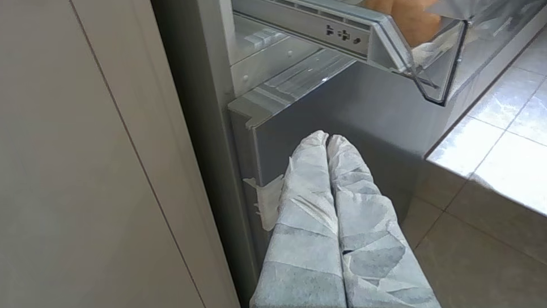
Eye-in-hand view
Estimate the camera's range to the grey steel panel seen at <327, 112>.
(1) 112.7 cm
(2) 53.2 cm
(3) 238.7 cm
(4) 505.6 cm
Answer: (2) 53.2 cm
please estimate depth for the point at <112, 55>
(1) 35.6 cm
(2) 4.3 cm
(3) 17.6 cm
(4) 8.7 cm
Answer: (1) 35.6 cm
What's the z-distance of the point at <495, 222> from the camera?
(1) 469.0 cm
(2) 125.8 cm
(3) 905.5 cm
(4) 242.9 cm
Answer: (2) 125.8 cm
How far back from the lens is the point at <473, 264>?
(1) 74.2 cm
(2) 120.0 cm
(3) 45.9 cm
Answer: (2) 120.0 cm
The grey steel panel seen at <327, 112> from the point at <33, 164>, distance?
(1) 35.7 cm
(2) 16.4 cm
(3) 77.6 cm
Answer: (1) 35.7 cm
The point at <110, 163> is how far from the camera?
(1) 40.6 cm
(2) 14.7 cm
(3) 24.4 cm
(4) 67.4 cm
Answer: (1) 40.6 cm
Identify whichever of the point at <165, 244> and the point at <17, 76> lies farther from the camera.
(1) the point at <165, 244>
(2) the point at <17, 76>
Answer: (1) the point at <165, 244>
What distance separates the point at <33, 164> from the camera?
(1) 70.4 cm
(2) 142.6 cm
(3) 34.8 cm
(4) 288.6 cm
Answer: (3) 34.8 cm
